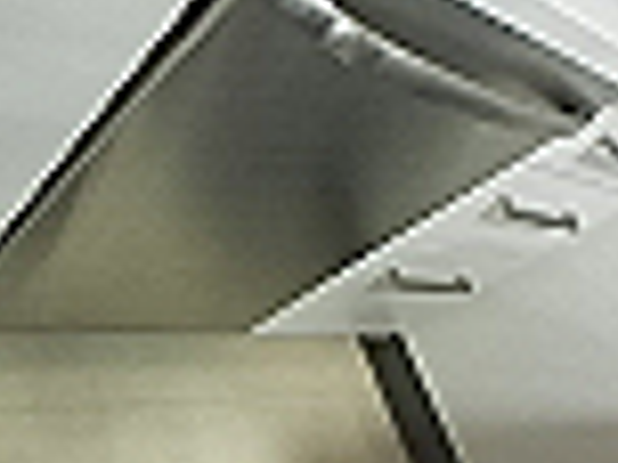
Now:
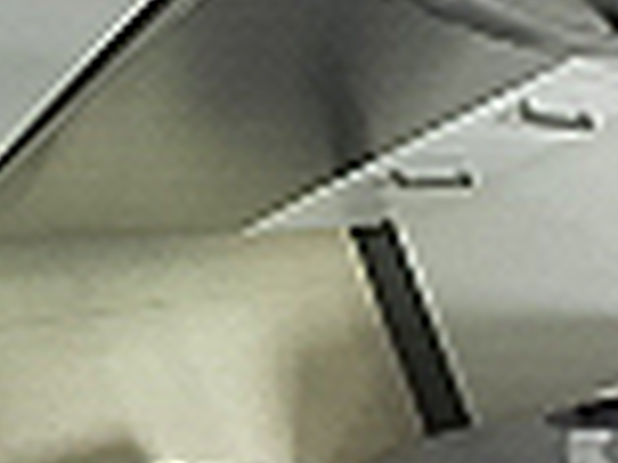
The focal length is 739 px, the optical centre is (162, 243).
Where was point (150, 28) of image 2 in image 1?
[139, 96]
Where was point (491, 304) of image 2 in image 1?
[504, 413]
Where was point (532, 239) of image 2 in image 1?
[538, 344]
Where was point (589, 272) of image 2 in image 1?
[598, 375]
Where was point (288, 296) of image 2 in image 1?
[298, 403]
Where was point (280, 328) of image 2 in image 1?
[290, 435]
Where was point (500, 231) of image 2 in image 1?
[506, 338]
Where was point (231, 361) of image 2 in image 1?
out of view
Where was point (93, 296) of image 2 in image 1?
[101, 389]
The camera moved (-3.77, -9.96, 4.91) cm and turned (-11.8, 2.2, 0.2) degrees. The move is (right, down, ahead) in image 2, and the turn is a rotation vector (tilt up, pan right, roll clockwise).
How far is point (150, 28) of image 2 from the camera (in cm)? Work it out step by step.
In image 1: (139, 96)
Lens distortion: small
With the camera's turn undone = (139, 96) rotated by (11.8, -2.2, -0.2) degrees = (107, -72)
Shift in y = -72 - 28 = -100 px
Pixels from centre = -72 - 243 = -315 px
Depth = (focal length × move down - pixels from centre × move ahead) / shift = (739 × (-9.96) - (-315) × 4.91) / (-100) = (-7360.44 - (-1546.65)) / (-100) = -5813.79 / (-100) = 58.1 cm
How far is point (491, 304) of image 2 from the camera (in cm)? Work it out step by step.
In image 1: (504, 413)
Lens distortion: small
With the camera's turn undone = (504, 413) rotated by (11.8, -2.2, -0.2) degrees = (462, 255)
Shift in y = 255 - 304 = -49 px
Pixels from centre = 255 - 243 = 12 px
Depth = (focal length × move down - pixels from centre × move ahead) / shift = (739 × (-9.96) - 12 × 4.91) / (-49) = (-7360.44 - 58.92) / (-49) = -7419.36 / (-49) = 151.4 cm
